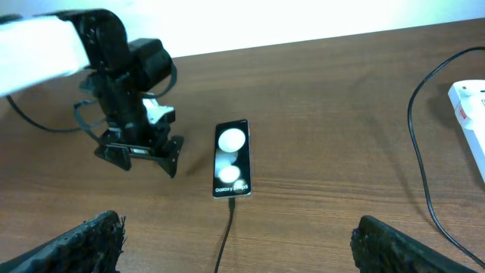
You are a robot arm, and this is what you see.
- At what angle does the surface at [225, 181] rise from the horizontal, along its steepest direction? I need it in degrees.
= 1
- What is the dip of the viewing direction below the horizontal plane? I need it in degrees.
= 52
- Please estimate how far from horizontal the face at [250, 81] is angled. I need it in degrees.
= 0
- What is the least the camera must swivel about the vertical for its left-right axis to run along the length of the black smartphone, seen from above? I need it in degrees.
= 89
